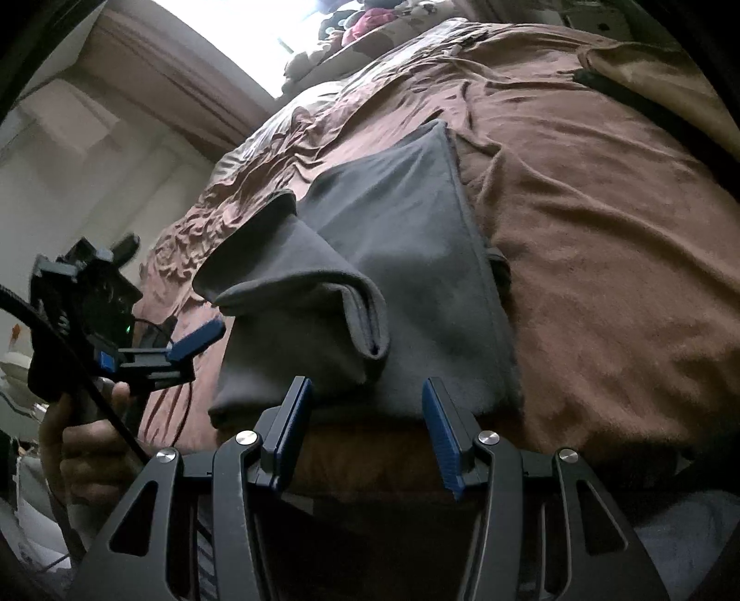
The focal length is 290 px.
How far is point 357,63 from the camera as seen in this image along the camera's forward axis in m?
1.23

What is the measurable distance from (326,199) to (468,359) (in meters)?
0.29

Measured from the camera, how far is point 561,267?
0.16 metres

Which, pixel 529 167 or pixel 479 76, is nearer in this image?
pixel 529 167

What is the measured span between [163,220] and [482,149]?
1726 millimetres

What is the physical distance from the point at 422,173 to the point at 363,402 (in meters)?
0.22

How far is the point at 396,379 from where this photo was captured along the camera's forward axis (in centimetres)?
17.8

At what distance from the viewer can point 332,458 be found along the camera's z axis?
19.6 cm

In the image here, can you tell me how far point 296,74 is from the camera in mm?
1276

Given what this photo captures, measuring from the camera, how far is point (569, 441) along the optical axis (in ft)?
0.36

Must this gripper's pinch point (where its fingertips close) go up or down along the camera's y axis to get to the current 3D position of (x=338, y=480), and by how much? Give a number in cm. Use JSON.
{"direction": "down", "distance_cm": 8.6}

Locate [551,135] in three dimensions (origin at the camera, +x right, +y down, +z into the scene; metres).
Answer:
(0.190, -0.179, 0.219)

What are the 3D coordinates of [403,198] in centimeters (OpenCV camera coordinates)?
(3.3, -10.5, 26.5)

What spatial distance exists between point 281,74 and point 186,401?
212.8cm

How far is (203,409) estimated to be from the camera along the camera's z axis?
350 mm

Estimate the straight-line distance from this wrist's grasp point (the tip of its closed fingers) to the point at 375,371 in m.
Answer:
0.05

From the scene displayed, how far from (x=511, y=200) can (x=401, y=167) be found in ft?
0.44

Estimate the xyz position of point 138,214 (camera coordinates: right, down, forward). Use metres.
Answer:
(-1.291, -0.537, 1.219)

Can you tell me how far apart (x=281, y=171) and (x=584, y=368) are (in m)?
0.86

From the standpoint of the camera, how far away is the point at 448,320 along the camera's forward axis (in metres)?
0.17

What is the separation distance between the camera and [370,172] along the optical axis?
12.96 inches

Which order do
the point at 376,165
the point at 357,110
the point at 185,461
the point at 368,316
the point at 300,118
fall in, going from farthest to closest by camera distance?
1. the point at 300,118
2. the point at 357,110
3. the point at 376,165
4. the point at 368,316
5. the point at 185,461

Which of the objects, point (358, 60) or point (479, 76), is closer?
point (479, 76)

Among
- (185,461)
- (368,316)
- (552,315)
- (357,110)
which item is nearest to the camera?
(185,461)

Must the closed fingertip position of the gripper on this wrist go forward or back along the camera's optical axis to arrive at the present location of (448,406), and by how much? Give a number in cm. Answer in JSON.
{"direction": "back", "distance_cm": 3.5}

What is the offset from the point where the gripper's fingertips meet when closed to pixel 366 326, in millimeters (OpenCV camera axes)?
(-2, -26, 56)

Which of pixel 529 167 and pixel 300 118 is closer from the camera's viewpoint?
pixel 529 167
